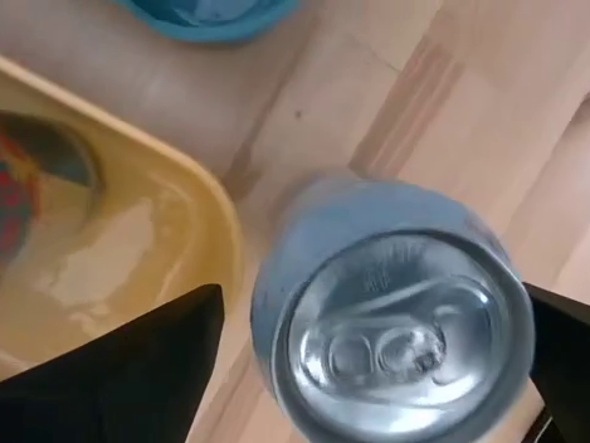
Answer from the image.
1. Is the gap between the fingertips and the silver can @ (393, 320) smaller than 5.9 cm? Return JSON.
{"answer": true}
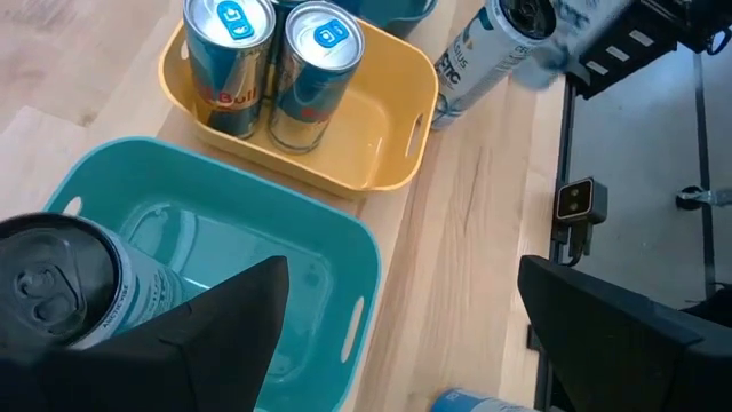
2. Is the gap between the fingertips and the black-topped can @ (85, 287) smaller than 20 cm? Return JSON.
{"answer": true}
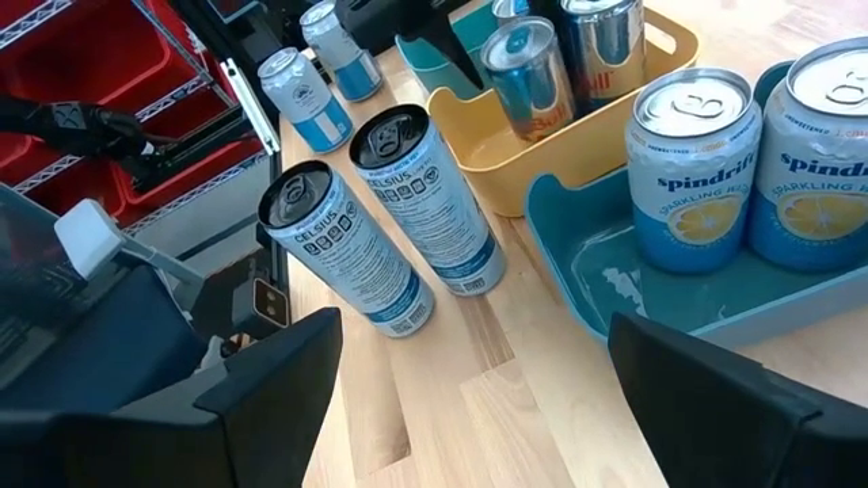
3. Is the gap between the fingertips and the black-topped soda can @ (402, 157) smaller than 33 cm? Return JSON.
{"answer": true}
